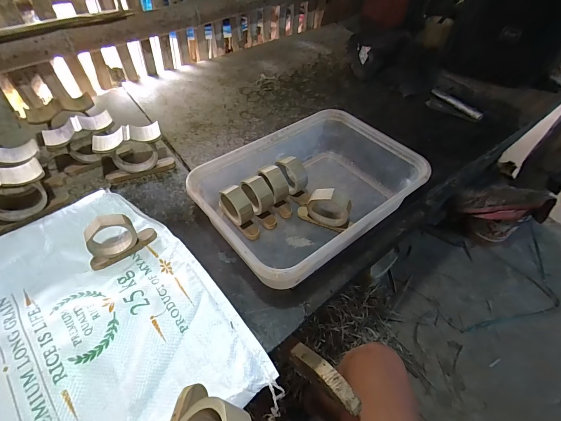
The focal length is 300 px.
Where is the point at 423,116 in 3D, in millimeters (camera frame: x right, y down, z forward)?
(387, -256, 812)

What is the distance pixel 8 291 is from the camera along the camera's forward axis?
1.428ft

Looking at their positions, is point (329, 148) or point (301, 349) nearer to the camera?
point (301, 349)

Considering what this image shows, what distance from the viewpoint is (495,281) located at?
111.5 cm

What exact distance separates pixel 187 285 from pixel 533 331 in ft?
3.855

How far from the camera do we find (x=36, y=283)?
17.56 inches

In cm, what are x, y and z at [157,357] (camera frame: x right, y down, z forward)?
(-15.5, 18.5, 37.7)

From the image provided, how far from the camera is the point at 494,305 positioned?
41.66 inches

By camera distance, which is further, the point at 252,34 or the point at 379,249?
the point at 252,34

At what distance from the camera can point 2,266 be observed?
451mm

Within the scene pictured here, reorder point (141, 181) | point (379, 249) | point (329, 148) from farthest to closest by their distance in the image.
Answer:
point (329, 148)
point (141, 181)
point (379, 249)

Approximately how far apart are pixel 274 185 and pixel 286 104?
0.375 m

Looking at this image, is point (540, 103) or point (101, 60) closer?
point (101, 60)

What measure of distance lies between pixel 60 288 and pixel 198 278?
20.4cm

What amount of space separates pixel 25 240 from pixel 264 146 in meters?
0.417

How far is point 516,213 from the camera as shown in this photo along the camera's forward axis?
3.282 feet

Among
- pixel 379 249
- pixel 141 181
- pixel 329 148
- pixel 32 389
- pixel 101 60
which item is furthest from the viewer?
pixel 101 60

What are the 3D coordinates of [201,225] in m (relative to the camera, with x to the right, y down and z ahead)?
(-0.138, 0.027, 0.526)

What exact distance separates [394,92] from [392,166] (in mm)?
401

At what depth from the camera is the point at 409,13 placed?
39.86 inches

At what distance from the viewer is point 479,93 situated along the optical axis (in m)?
0.885

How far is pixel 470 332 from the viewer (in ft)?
3.294

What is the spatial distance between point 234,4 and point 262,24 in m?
0.187
